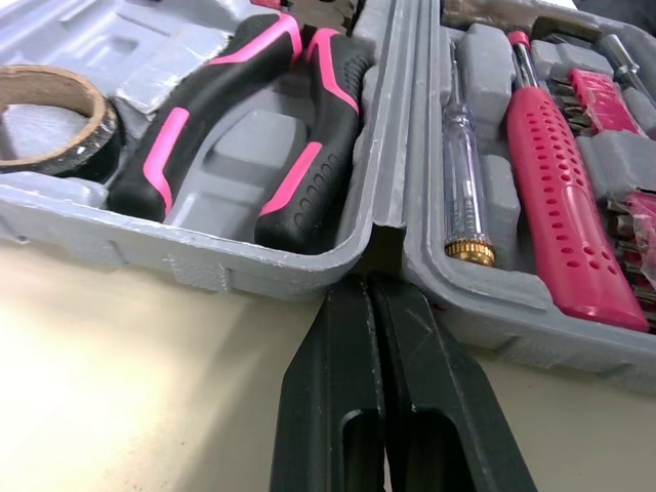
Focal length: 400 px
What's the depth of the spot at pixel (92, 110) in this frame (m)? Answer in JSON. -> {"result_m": 0.109}
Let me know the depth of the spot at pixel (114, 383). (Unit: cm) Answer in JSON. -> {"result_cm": 8.2}
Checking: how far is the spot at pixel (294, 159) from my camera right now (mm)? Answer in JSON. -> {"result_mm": 116}
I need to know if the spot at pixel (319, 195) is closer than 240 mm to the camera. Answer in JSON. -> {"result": true}
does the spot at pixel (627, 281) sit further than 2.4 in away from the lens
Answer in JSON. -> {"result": true}
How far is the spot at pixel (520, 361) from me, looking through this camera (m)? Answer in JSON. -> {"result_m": 0.094}
